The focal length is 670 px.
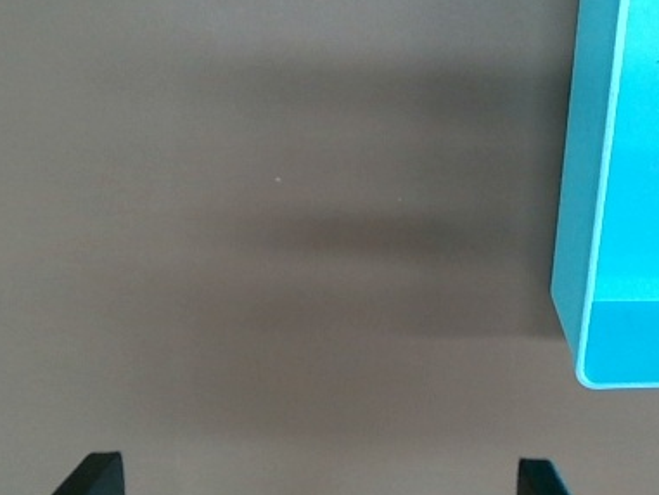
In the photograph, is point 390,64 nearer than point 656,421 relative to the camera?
Yes

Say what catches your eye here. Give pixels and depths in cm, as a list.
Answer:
- box (583, 160): 39.7 cm

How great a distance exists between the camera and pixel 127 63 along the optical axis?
1.464ft

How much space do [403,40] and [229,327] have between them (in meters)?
0.247

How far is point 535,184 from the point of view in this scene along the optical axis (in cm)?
46.3

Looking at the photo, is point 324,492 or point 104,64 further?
point 324,492

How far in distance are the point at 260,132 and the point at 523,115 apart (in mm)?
179

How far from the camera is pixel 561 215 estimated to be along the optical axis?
46.0 centimetres

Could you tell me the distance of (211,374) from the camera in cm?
53.2

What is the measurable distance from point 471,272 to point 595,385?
0.405ft

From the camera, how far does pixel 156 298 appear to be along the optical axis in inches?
20.05

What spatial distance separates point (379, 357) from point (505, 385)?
0.103 meters

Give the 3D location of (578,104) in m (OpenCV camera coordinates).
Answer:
(0.159, -0.091, 0.415)

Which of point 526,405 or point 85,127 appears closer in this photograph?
point 85,127

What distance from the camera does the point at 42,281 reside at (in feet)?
1.668

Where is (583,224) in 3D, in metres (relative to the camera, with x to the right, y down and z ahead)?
(0.155, -0.014, 0.399)

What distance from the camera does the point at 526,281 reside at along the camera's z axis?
49.0 cm

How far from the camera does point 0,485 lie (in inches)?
22.90
